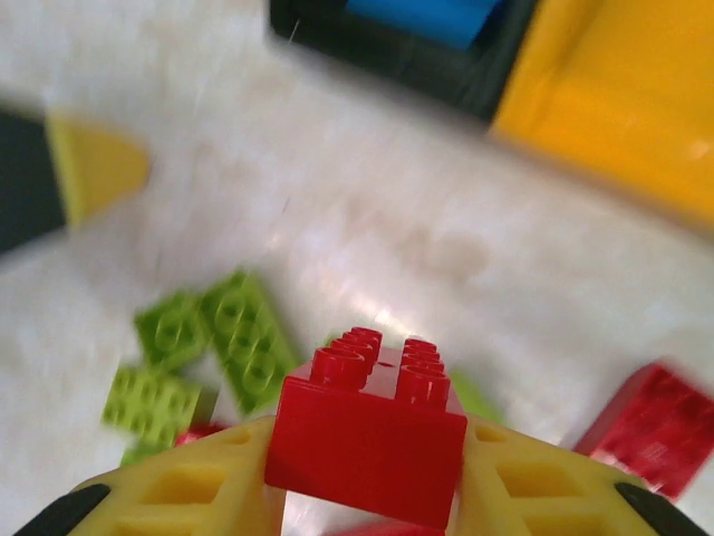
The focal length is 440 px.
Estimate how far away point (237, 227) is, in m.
0.237
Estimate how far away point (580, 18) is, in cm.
17.7
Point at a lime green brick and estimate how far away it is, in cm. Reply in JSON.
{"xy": [152, 404], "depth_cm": 21.0}
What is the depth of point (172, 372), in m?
0.217
